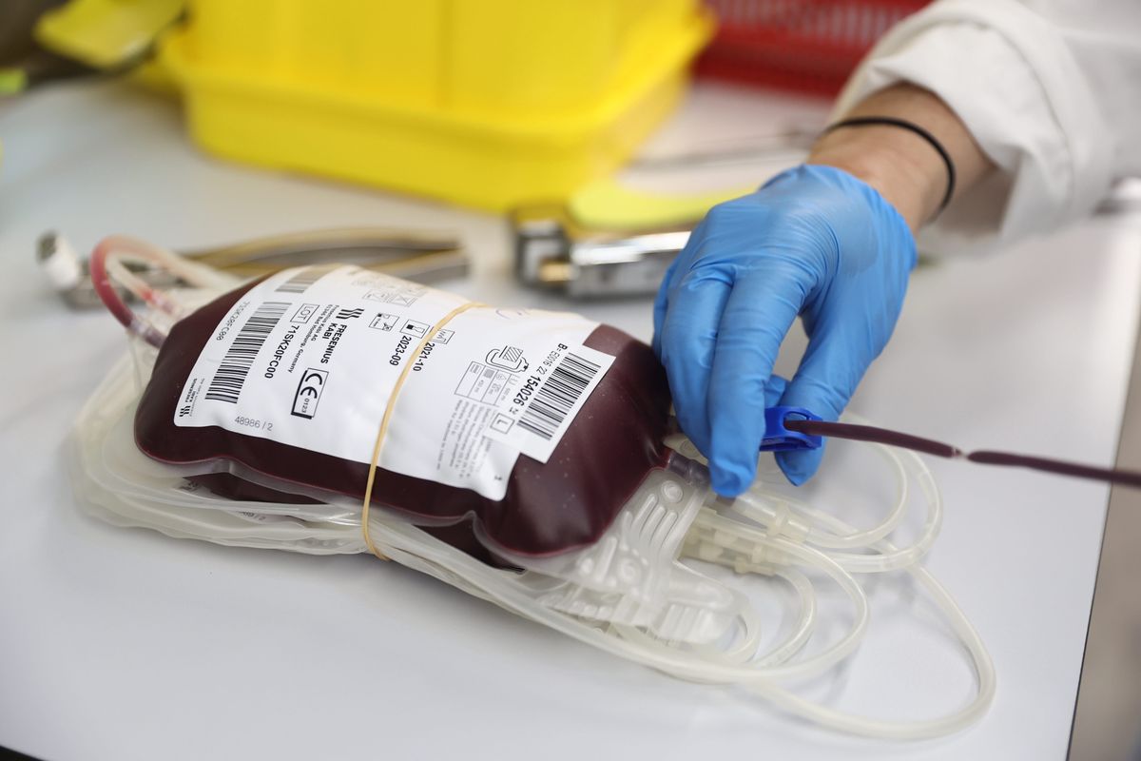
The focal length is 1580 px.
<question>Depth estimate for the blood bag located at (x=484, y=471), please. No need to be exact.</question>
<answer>Close to 50 centimeters.</answer>
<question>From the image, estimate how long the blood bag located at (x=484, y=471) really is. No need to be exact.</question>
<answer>Around 30 centimeters, longest side.</answer>
